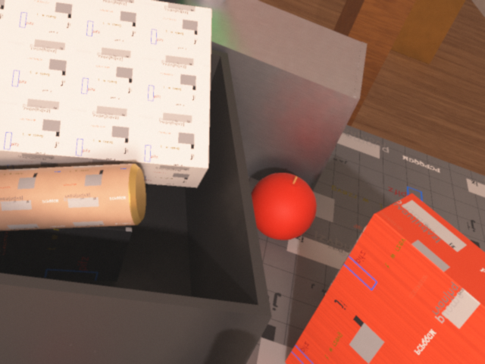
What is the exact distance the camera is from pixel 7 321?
0.467 m

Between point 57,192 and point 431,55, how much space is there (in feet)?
10.797

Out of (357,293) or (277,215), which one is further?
(277,215)

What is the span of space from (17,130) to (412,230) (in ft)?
1.165

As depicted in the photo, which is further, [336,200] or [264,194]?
[336,200]

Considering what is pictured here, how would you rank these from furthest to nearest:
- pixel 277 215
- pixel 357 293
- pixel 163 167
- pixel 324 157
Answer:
pixel 324 157 > pixel 277 215 > pixel 163 167 > pixel 357 293

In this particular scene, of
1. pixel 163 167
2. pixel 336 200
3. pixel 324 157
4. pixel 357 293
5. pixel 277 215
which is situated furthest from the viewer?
pixel 336 200

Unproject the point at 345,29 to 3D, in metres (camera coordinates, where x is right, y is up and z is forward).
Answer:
(0.314, 0.464, 2.043)

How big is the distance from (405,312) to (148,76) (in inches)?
12.68

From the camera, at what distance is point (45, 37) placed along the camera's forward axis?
63.3 cm

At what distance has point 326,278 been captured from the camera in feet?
2.615

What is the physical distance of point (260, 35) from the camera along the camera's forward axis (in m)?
0.849

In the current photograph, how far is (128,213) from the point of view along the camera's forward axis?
0.559 meters

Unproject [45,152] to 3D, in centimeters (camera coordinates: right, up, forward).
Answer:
(-17.6, 2.6, 59.8)

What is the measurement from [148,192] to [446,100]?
2.793 metres

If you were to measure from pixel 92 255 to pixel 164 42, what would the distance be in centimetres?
22.1

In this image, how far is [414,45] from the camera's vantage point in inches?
139.50

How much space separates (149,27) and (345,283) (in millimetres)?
313

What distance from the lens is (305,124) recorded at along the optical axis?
83.6 cm

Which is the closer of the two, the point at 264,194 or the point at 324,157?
the point at 264,194

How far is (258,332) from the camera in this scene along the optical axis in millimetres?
506

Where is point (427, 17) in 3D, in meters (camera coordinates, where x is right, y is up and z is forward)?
(0.950, 0.845, 3.444)

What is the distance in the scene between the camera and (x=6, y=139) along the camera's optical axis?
1.946 feet
